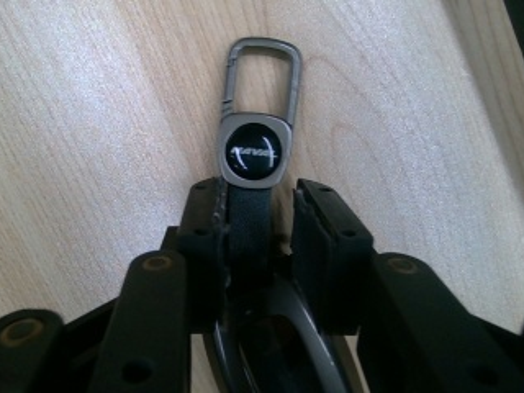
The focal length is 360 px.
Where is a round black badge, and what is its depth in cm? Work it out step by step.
Location: (252, 146)
Edges: (253, 123), (253, 179)
Apparent size = 179 - 123 = 56 px
Actual size: about 1.3 cm
Distance from the camera = focal length * actual size / apparent size = 360 * 1.3 / 56 = 8.4 cm
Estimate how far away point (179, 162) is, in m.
0.110
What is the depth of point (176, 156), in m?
0.110
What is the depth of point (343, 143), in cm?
10.9
